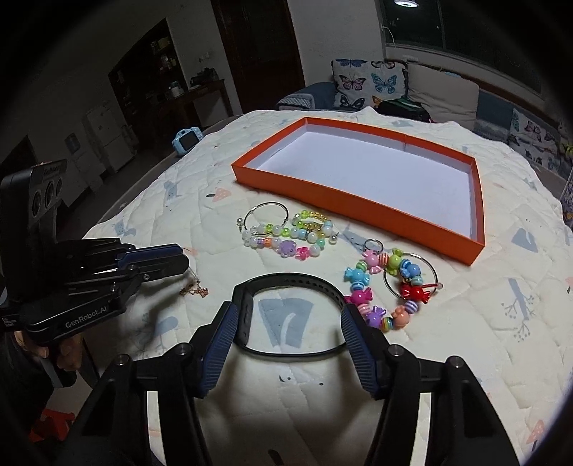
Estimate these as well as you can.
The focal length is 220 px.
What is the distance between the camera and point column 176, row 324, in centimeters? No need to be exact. ~17 centimeters.
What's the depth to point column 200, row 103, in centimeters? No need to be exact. ~235 centimeters.
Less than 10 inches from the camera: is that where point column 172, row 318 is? Yes.
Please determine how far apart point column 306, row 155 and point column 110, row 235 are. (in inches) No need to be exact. ~14 inches.
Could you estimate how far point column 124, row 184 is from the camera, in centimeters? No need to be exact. ~249 centimeters.
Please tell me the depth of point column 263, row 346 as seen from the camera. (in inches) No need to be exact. ~6 inches.
